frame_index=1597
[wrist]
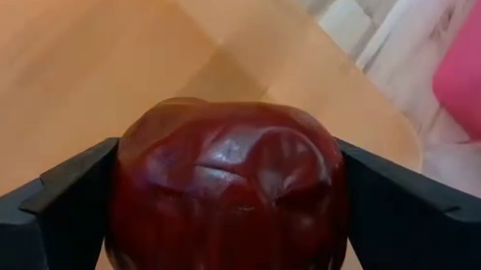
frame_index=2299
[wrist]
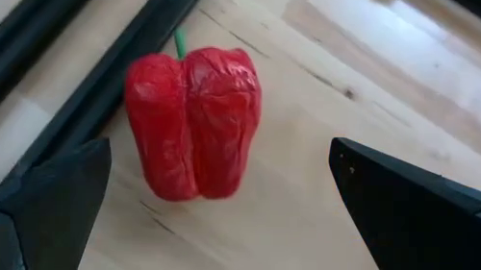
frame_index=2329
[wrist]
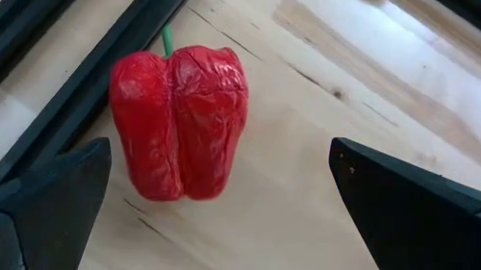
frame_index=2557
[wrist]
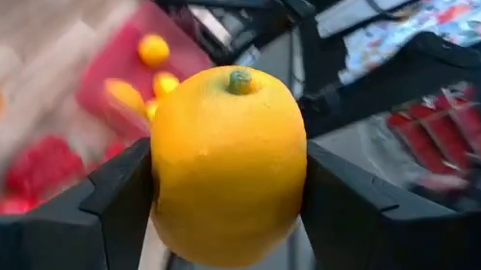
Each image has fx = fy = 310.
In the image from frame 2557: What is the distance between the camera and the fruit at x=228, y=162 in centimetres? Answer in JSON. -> {"result_cm": 8}
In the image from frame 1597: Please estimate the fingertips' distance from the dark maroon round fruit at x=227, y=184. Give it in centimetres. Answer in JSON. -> {"result_cm": 4}
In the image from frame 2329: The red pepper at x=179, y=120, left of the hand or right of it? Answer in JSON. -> {"result": "left"}
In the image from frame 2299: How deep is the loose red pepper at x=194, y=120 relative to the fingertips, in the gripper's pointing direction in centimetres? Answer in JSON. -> {"result_cm": 3}
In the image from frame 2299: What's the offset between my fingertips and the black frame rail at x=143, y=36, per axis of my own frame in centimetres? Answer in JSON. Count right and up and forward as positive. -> {"right_cm": -4, "up_cm": 3, "forward_cm": 9}
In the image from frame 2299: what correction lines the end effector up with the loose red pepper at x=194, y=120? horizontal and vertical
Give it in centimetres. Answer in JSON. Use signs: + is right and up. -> {"right_cm": -1, "up_cm": 0}
